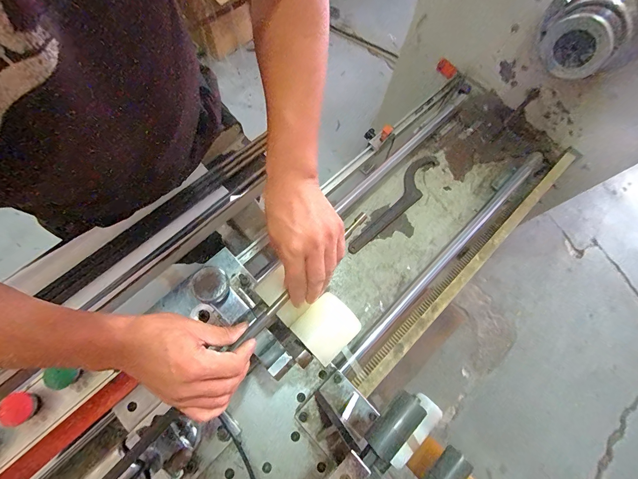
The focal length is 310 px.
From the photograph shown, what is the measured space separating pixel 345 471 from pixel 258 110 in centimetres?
165.1

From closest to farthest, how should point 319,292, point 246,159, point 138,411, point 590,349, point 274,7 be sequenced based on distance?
point 274,7, point 319,292, point 138,411, point 246,159, point 590,349

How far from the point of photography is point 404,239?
2.329 ft

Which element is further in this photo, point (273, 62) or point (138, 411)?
point (138, 411)

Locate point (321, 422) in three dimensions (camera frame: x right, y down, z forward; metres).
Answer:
(0.004, 0.288, 0.492)

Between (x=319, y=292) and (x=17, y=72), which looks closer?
(x=17, y=72)

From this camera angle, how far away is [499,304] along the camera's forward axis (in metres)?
1.361

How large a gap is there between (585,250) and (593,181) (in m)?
0.820

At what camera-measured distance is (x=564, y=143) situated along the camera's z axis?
79.0 cm

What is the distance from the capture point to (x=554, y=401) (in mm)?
1227

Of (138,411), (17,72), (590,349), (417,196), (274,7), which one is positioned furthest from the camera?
(590,349)

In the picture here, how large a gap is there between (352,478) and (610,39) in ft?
2.538

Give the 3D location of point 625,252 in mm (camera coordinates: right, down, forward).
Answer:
(1406, 61, 1435)

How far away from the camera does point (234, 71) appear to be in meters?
1.541

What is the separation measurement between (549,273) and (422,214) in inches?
42.28

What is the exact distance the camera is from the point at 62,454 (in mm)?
513

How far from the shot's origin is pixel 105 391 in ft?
1.972

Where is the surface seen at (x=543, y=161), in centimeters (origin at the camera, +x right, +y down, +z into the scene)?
(54.8, -19.0, 76.2)

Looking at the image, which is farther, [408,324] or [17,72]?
[408,324]

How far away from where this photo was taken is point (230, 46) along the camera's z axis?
149.8 cm

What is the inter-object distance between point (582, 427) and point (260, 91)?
2004 millimetres

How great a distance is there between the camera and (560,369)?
1.277m
